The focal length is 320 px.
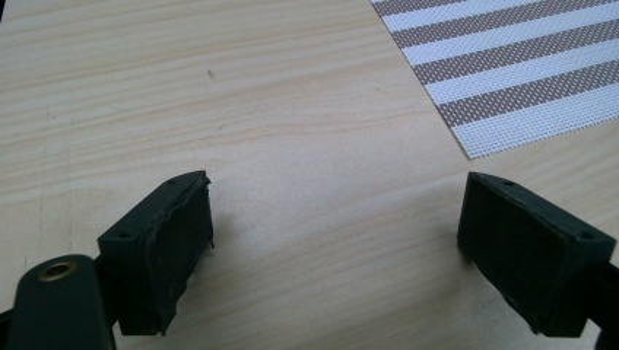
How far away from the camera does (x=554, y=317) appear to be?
6.0cm

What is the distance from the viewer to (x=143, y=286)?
2.37 inches

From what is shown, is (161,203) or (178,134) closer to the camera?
(161,203)

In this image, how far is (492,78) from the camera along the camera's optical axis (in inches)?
5.21

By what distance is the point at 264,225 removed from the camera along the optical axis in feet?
0.34

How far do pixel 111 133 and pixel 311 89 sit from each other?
0.08 m

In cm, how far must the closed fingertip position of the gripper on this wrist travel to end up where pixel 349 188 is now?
0.6

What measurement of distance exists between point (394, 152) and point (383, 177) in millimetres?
11

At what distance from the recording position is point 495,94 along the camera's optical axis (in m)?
0.13

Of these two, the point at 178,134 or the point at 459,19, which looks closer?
the point at 178,134

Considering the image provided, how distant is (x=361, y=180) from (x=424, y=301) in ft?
0.14

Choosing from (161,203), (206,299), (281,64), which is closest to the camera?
(161,203)

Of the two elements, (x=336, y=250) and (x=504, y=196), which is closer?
(x=504, y=196)

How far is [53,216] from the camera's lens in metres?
0.10

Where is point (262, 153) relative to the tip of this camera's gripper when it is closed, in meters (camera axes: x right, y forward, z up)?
(-0.027, 0.003, 0.014)

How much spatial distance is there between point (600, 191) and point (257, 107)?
127 mm

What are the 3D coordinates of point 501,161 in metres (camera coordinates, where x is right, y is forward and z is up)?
(0.070, 0.114, 0.005)

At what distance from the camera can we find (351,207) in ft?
0.35

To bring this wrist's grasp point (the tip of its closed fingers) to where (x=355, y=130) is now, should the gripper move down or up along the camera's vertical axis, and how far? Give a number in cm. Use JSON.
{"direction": "up", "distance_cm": 2.3}

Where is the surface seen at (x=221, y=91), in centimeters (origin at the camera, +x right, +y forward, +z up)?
(-3.5, 12.9, 3.4)

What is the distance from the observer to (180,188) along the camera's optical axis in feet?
0.25

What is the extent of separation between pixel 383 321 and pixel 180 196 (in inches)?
2.56

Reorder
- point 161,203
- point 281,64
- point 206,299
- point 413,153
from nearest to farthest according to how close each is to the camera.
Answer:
point 161,203 → point 206,299 → point 413,153 → point 281,64

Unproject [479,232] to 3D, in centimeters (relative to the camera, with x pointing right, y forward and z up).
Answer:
(4.4, 8.1, -1.5)

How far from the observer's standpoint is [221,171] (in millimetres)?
112

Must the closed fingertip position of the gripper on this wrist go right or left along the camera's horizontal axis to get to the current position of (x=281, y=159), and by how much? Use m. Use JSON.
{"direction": "left", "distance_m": 0.020}

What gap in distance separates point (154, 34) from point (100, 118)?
50mm
